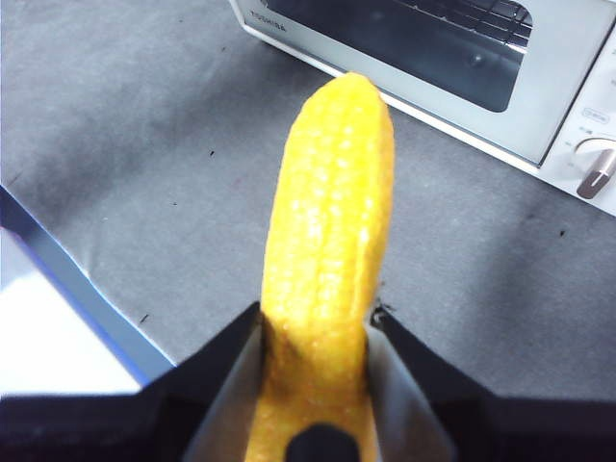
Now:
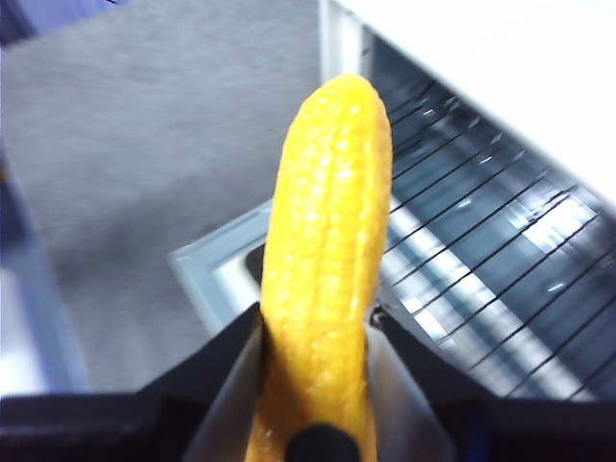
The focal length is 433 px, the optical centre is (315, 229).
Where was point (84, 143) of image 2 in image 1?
[20, 92]
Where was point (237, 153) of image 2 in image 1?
[160, 51]
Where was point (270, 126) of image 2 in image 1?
[184, 15]
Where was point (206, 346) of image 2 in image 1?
on the gripper
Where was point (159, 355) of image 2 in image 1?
[147, 240]
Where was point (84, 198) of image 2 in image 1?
[37, 138]
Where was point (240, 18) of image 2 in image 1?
out of view
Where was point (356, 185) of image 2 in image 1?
moved
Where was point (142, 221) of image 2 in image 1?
[95, 139]
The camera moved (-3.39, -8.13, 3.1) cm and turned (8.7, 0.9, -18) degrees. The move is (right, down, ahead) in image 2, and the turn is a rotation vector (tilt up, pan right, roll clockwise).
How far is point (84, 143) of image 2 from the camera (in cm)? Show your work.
Match in image 1: (20, 92)
Lens distortion: small
Without the rotation = (20, 92) rotated by (-8.7, -0.9, 18) degrees = (70, 79)
Parallax in y = 79 - 143 = -64 px
Pixels from centre = 79 - 229 = -150 px
Depth = (focal length * move down - pixels from centre * move ahead) / parallax = (433 * (-8.13) - (-150) * 3.1) / (-64) = (-3520.29 - (-465)) / (-64) = -3055.29 / (-64) = 47.7 cm
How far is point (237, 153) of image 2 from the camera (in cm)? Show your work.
Match in image 1: (160, 51)
Lens distortion: small
Without the rotation = (160, 51) rotated by (-8.7, -0.9, 18) degrees = (211, 85)
Parallax in y = 85 - 153 = -68 px
Pixels from centre = 85 - 229 = -144 px
Depth = (focal length * move down - pixels from centre * move ahead) / parallax = (433 * (-8.13) - (-144) * 3.1) / (-68) = (-3520.29 - (-446.4)) / (-68) = -3073.89 / (-68) = 45.2 cm
